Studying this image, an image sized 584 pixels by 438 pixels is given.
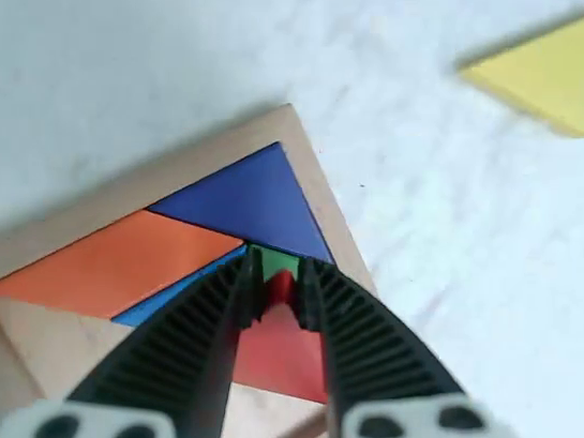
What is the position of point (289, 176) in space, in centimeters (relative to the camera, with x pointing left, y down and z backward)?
(0.1, -1.6, -17.6)

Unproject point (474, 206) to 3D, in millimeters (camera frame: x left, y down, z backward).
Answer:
(-79, -6, -214)

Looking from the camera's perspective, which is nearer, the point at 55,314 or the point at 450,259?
the point at 55,314

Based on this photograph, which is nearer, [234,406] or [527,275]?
[234,406]

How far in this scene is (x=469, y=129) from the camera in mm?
210

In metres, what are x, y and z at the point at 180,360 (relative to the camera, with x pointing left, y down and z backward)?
(0.021, 0.027, -0.093)

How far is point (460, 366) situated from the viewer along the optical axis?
0.216 meters

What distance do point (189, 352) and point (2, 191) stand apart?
0.307 ft

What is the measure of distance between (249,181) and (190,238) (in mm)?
29

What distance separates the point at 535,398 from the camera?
0.234 m

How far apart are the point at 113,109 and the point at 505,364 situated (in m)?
0.197

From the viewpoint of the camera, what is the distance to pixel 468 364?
0.218 m

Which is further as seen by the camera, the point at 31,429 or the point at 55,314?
the point at 55,314

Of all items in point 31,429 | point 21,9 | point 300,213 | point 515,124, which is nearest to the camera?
point 31,429

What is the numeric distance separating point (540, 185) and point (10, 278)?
0.714 ft

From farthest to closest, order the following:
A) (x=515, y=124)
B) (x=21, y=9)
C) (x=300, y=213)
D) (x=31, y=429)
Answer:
(x=515, y=124), (x=300, y=213), (x=21, y=9), (x=31, y=429)

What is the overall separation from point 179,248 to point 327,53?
9.1cm

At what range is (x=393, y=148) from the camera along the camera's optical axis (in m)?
0.196

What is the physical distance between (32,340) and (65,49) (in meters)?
0.093

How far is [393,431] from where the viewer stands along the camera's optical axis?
78mm

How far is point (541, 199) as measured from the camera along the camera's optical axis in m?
0.228

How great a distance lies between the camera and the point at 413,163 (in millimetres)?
200

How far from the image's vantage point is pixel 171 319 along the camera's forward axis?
0.103m
